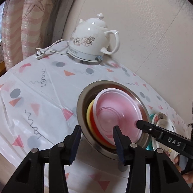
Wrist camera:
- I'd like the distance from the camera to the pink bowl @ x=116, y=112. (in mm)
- 206 mm
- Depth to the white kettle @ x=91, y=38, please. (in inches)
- 9.8 in
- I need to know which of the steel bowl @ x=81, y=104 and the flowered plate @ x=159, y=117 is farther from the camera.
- the flowered plate
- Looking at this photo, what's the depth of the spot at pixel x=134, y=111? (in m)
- 0.191 m
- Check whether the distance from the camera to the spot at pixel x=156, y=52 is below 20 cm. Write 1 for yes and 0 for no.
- 0
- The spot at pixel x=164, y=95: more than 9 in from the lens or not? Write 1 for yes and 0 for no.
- 1
